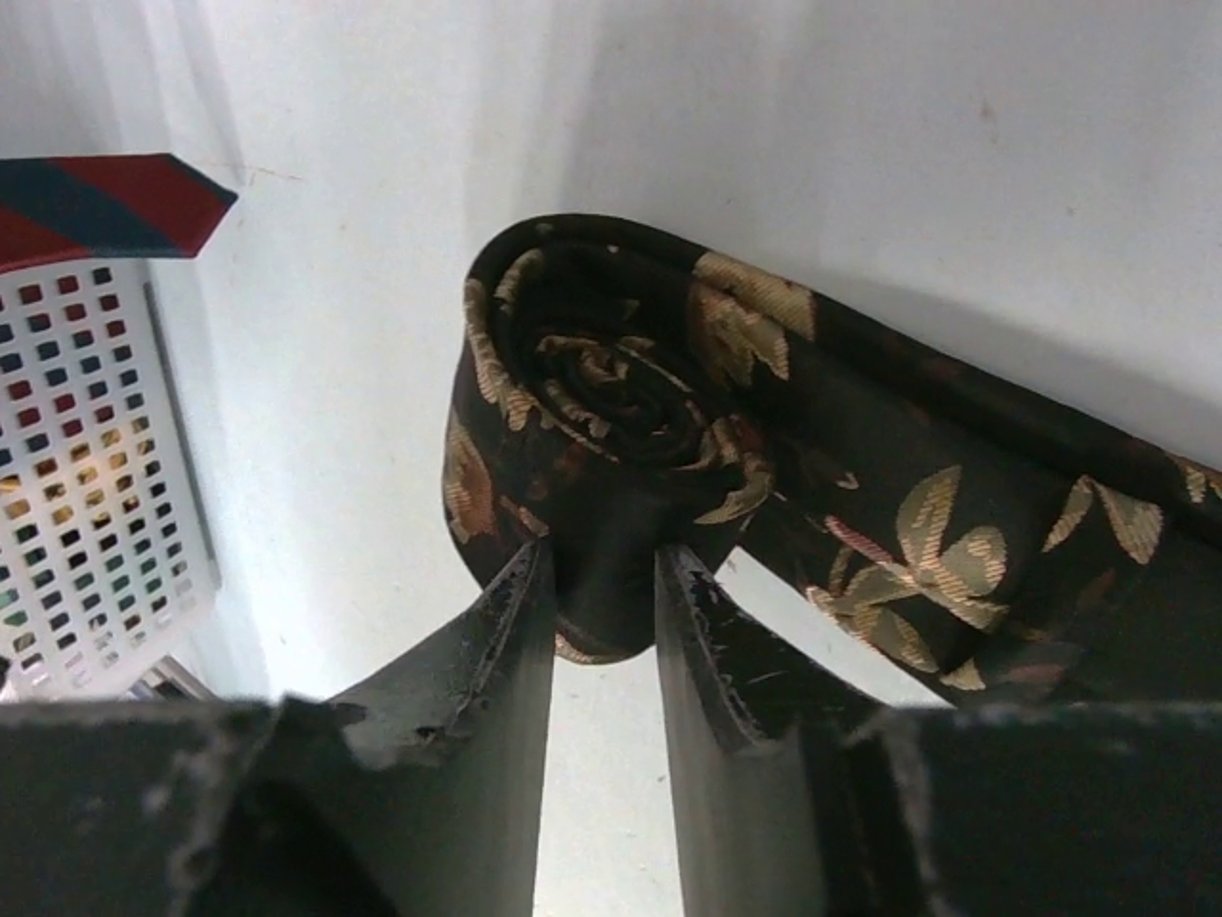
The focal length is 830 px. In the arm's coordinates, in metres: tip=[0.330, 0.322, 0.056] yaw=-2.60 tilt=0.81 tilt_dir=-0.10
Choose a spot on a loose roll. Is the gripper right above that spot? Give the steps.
Loose roll: at (611, 404)
Spot straight below the gripper: (602, 558)
Offset right in the image ≈ -0.005 m
Offset up in the image ≈ 0.026 m
Image right, in the arm's axes = (cos(yaw), sin(yaw)) = (cos(-2.60), sin(-2.60)) = (-0.857, -0.516)
Image up, in the arm's axes = (-sin(yaw), cos(yaw)) = (0.516, -0.857)
Move = offset right × image right + offset up × image up = -0.005 × (-0.857, -0.516) + 0.026 × (0.516, -0.857) = (0.018, -0.020) m
New position = tip + move = (0.330, 0.322) + (0.018, -0.020) = (0.348, 0.302) m
Distance to move = √(0.018² + (-0.020)²) = 0.027 m
Lined up (within 0.02 m)? 0.027 ≥ 0.02, so no
